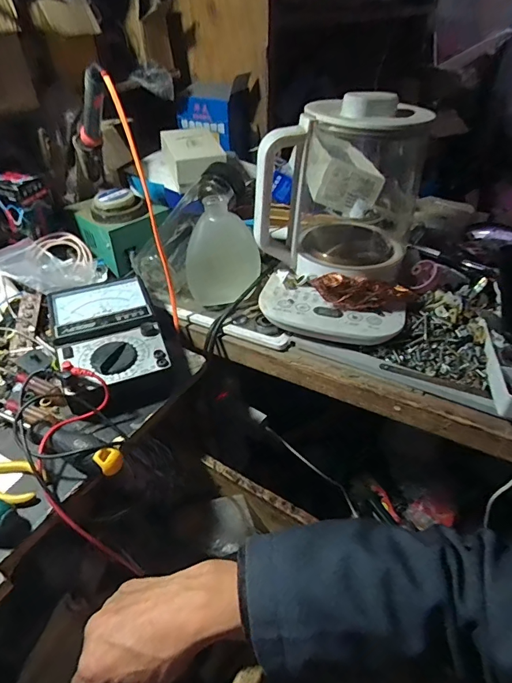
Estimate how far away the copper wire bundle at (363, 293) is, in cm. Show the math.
Edge pixels: (310, 280), (415, 299)
Real size ≈ 12.0 cm
Apparent size = √((415 - 310)² + (299 - 280)²) = 107 px
Focal length ≈ 430 px
Distance = focal length · real size / apparent size = 430 · 12.0 / 107 = 48.2 cm
